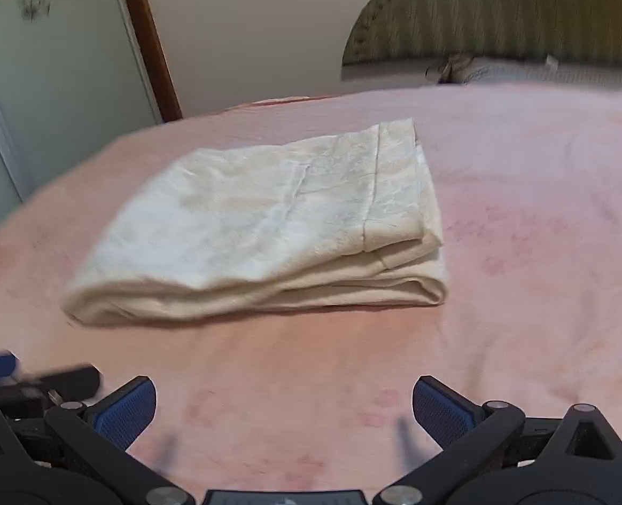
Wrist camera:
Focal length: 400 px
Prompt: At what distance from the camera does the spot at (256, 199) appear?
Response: Approx. 0.325 meters.

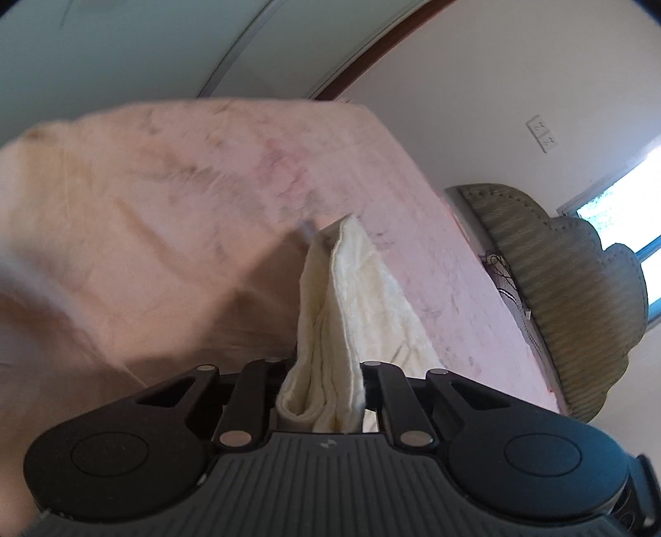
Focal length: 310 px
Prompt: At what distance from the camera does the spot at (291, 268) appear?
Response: Approx. 0.210 meters.

